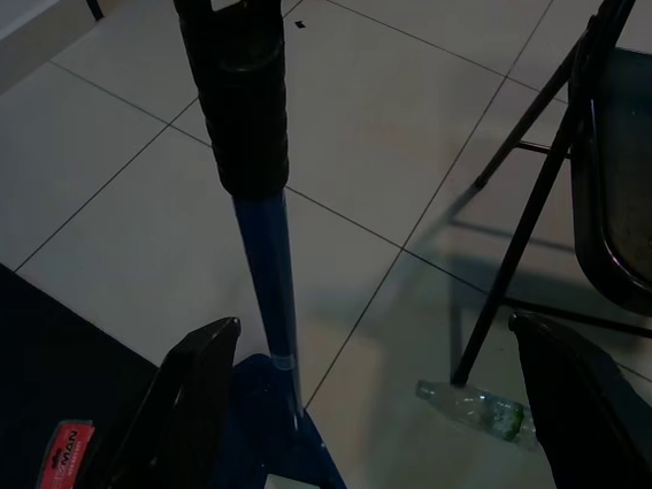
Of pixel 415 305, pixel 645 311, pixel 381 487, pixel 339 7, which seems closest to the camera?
pixel 645 311

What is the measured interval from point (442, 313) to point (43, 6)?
3.448 ft

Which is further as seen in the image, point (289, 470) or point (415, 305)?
point (415, 305)

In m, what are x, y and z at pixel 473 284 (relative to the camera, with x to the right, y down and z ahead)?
(0.269, 0.075, 0.852)

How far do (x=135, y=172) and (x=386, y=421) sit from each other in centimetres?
67.8

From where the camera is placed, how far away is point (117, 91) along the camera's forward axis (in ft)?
3.446

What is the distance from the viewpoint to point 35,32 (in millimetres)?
1033

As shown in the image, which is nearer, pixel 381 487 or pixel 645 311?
pixel 645 311

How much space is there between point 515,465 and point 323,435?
0.996ft

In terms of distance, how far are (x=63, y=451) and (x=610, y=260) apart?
788 mm

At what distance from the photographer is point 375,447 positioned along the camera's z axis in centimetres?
72.9

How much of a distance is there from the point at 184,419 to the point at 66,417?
808 millimetres

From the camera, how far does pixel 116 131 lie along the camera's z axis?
99.7 cm

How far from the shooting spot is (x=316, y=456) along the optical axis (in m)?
0.626

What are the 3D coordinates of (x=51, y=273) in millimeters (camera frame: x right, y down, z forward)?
(-498, 53, 853)

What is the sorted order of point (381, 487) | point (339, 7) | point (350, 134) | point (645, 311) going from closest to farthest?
point (645, 311)
point (381, 487)
point (350, 134)
point (339, 7)

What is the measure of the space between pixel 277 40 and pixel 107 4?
1.325 metres

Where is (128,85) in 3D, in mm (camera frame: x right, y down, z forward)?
(-443, -355, 1058)

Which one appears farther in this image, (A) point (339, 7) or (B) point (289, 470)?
(A) point (339, 7)

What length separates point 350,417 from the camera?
2.463 feet

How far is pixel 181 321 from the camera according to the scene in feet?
2.669

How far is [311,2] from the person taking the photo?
3.919 feet

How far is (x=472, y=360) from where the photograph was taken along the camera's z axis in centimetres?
73.3
